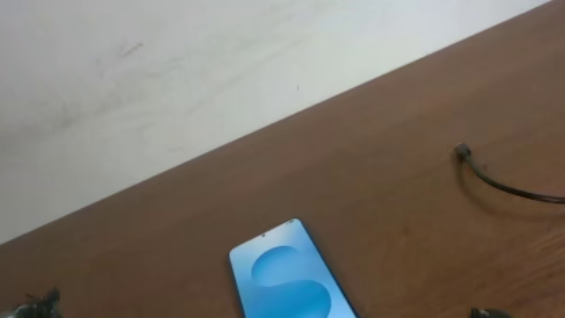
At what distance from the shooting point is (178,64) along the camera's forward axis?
1.902ft

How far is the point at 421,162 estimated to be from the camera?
432 mm

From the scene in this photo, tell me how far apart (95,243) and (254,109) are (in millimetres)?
274

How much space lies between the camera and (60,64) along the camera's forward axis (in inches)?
21.61

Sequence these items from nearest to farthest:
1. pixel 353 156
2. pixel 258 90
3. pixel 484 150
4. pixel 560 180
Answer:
pixel 560 180, pixel 484 150, pixel 353 156, pixel 258 90

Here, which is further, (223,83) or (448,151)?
(223,83)

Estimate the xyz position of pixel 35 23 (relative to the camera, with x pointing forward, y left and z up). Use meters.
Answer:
(0.525, 0.297, 0.163)

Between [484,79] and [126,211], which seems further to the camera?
[126,211]

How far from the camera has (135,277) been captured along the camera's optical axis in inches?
17.19

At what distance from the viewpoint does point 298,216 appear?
42.7cm

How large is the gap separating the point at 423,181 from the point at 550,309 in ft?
0.539

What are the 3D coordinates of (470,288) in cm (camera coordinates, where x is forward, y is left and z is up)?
(29.0, -12.4, -8.6)

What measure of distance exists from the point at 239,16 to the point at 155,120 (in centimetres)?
17.9

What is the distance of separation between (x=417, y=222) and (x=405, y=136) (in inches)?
5.64

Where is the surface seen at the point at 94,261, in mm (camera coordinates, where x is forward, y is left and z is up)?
(494, 215, -117)

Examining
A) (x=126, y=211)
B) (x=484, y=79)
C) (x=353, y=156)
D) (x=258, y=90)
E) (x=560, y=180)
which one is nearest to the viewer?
(x=560, y=180)

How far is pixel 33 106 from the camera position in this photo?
56.2cm

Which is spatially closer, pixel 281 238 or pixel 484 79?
pixel 281 238

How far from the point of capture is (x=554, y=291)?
268 millimetres

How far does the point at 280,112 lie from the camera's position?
63.7cm

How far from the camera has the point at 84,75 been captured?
0.560 meters

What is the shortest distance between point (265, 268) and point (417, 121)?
0.252m

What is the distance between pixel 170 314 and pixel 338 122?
0.315 m
